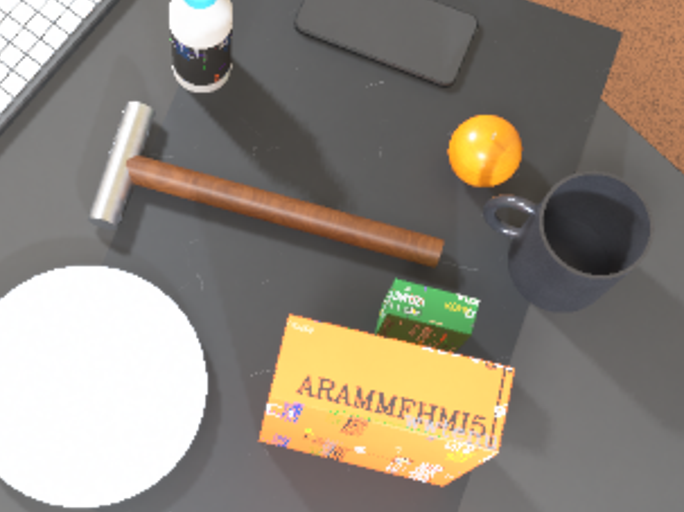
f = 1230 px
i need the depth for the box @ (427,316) Roughly 97.2 cm.
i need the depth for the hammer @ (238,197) Roughly 104.4 cm.
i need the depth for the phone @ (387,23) Roughly 112.2 cm.
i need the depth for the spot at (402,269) Roughly 106.6 cm.
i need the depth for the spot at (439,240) Roughly 105.3 cm.
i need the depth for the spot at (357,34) Roughly 111.6 cm.
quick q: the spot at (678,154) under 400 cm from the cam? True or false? true
